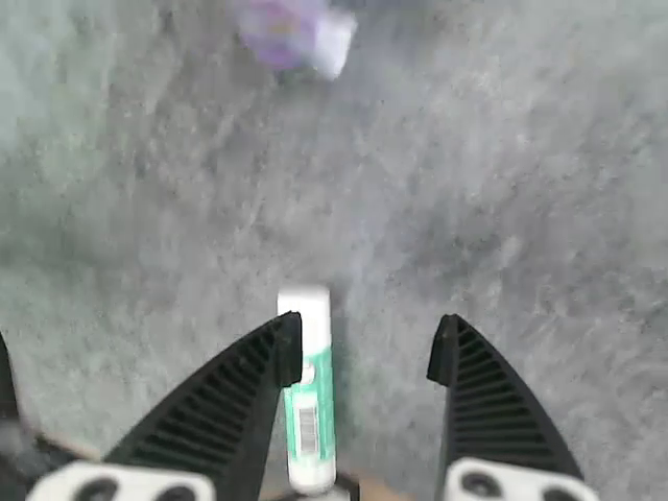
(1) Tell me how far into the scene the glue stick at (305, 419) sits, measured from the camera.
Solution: Maybe 179 millimetres.
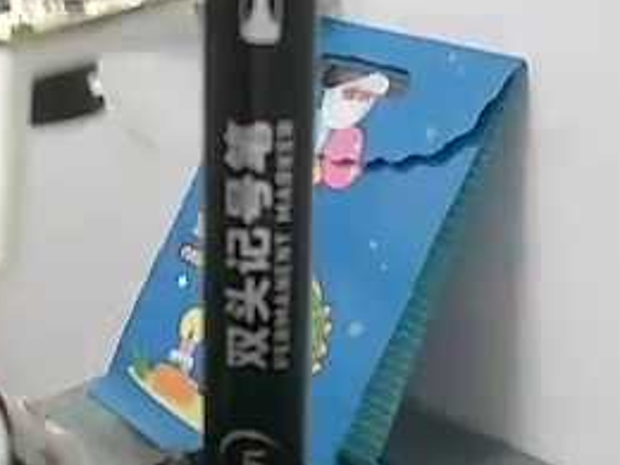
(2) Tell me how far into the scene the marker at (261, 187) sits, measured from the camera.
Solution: Maybe 112 millimetres.
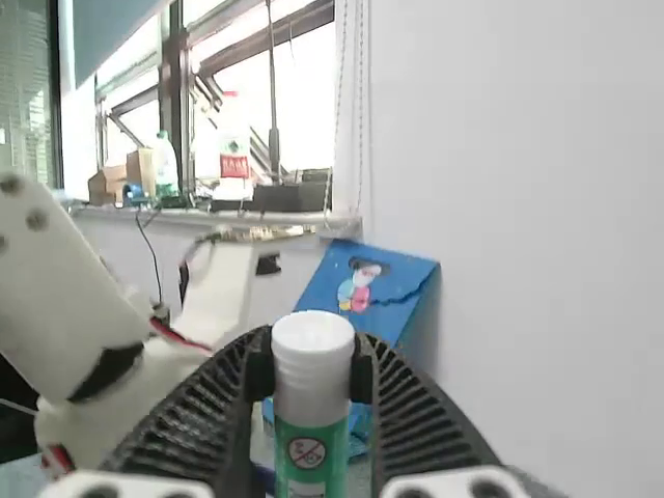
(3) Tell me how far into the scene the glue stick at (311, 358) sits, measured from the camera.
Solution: Maybe 112 millimetres.
